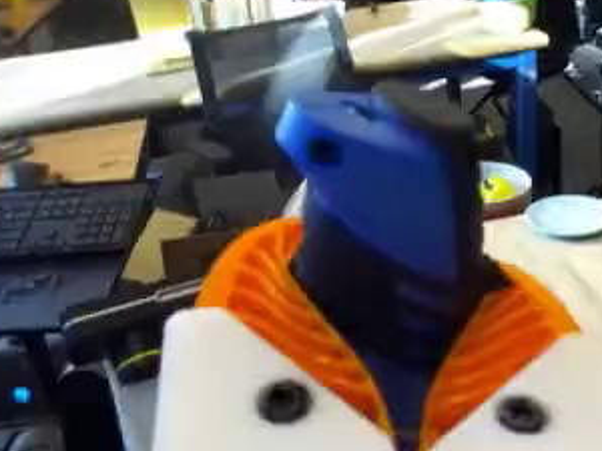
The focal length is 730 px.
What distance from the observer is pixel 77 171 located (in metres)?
1.687

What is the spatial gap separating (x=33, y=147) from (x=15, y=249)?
934 mm

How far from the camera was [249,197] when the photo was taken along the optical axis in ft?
4.284

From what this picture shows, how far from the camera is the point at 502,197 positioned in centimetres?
100.4

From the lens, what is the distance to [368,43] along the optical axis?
8.149ft

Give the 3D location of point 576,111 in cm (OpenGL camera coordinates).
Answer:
(147.8, 61.5, -377.9)

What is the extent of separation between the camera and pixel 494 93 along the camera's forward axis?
105.13 inches

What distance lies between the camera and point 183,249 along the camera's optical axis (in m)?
1.133

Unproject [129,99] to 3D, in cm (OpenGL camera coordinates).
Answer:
(-49.7, 37.4, -223.5)

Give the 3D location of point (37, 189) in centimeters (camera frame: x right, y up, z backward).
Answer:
(-37.8, 5.3, -112.5)

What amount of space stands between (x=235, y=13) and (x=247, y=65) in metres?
0.647

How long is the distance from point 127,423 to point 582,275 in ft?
2.047

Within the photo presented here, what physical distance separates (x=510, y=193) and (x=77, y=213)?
1.998 feet

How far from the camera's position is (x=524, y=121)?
8.343 feet

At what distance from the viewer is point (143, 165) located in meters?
1.760

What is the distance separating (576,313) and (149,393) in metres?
0.554

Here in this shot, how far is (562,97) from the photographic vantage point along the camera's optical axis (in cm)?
400.9
